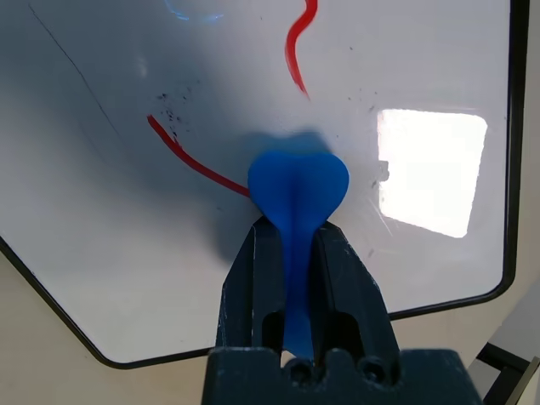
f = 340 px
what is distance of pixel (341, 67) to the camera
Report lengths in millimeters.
Looking through the camera, pixel (341, 67) is about 106 mm away.
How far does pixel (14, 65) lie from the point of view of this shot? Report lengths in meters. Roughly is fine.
The camera sees pixel (14, 65) at a depth of 0.10 m.
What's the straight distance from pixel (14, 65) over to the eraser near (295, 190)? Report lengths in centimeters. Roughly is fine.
Measured point to point, pixel (14, 65) and the eraser near (295, 190) are 10 cm apart.
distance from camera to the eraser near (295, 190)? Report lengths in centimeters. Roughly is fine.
The eraser near (295, 190) has a depth from the camera of 11 cm.
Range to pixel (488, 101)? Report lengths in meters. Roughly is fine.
Pixel (488, 101) is at a depth of 0.11 m.
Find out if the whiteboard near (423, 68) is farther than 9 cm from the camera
Yes
